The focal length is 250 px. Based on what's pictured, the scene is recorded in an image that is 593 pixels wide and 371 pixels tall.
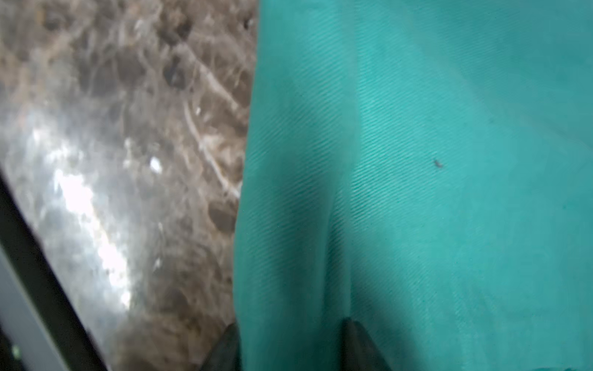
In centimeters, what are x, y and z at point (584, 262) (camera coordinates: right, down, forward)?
(15.6, 3.9, 13.8)

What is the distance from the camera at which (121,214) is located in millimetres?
86

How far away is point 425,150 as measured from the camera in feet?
0.36

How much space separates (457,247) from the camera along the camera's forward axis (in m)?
0.12

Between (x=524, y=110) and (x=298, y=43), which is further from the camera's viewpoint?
(x=524, y=110)

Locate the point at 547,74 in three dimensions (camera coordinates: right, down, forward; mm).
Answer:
(136, -56, 138)

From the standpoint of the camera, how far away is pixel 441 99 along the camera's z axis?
114 millimetres

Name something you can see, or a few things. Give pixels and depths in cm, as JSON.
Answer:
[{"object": "cloth", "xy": [439, 153], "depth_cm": 11.3}]

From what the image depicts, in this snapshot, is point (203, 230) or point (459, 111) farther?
point (459, 111)

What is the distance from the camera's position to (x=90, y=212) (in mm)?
83

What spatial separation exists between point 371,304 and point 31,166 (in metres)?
0.13

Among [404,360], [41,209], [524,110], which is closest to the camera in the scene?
[41,209]

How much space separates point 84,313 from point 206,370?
0.05m

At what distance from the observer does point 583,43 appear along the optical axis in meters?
0.14

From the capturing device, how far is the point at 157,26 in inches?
3.70

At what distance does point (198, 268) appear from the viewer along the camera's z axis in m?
0.09

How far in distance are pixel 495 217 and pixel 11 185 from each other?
19.3cm
